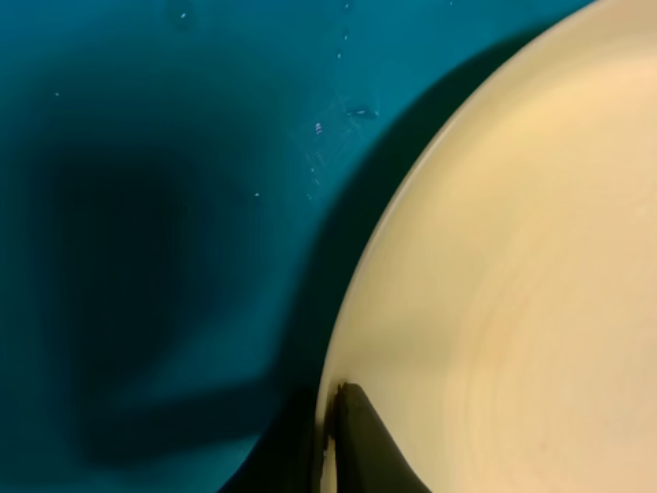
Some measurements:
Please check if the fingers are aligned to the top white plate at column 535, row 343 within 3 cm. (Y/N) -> N.
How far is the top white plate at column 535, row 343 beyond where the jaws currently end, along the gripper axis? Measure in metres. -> 0.014 m.
